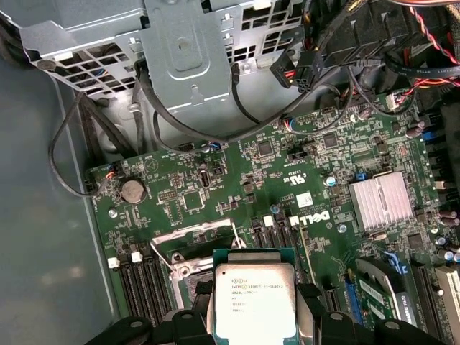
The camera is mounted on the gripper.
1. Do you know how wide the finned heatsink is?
The physical width of the finned heatsink comes out to 47 mm.
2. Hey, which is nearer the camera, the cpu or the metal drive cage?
Weighing the cpu against the metal drive cage for camera distance, the nearer is the cpu.
